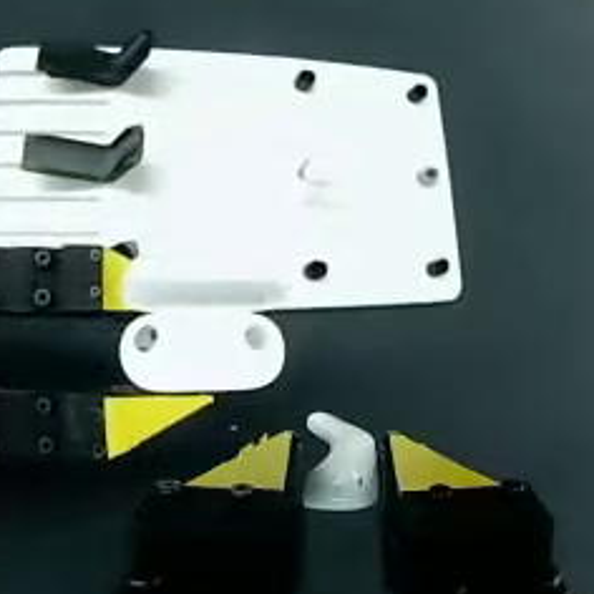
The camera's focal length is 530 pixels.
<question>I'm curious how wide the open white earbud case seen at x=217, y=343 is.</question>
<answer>About 2.5 centimeters.</answer>
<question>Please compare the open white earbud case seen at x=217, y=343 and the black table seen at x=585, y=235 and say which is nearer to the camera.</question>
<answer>The open white earbud case.</answer>
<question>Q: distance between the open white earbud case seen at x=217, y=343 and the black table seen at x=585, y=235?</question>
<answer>Roughly 33.9 centimeters in a straight line.</answer>
